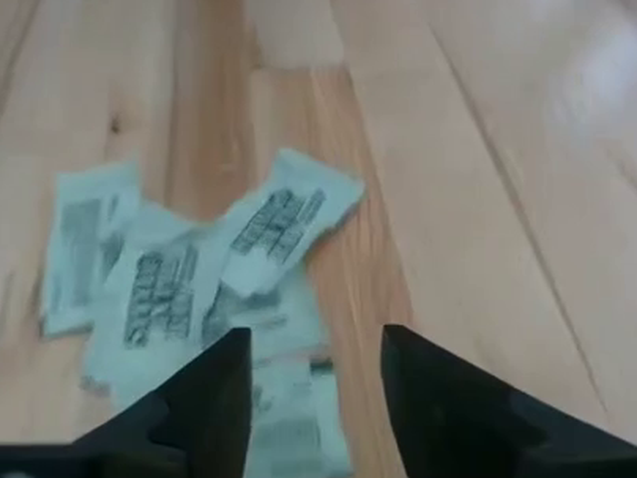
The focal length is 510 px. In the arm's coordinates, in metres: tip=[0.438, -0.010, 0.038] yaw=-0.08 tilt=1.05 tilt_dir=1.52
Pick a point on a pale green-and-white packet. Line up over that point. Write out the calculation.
Pale green-and-white packet: pixel (308, 194)
Spot straight below the gripper: (321, 418)
Error right in the picture ≈ 0.001 m
Error up in the picture ≈ 0.081 m
Picture right, in the arm's axes = (cos(yaw), sin(yaw)) = (cos(-0.08), sin(-0.08)) = (0.997, -0.080)
Picture up, in the arm's axes = (-sin(yaw), cos(yaw)) = (0.080, 0.997)
Move = error right × picture right + error up × picture up = 0.001 × (0.997, -0.080) + 0.081 × (0.080, 0.997) = (0.007, 0.081) m
Target = tip + move = (0.438, -0.010) + (0.007, 0.081) = (0.445, 0.071) m
Distance to move = √(0.007² + 0.081²) = 0.081 m
Lined up already (within 0.02 m)? 0.081 ≥ 0.02, so no
